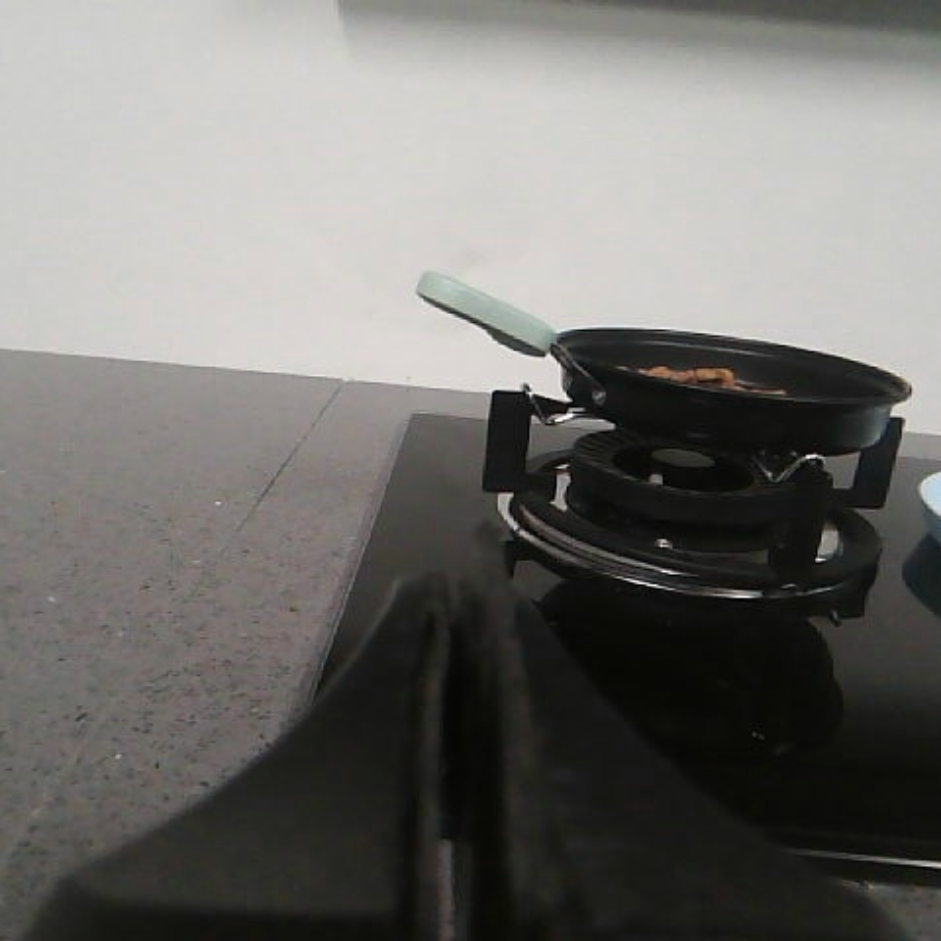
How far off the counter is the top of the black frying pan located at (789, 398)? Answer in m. 0.117 metres
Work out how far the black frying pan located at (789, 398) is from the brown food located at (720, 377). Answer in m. 0.075 metres
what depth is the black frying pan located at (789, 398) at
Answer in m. 0.383 metres
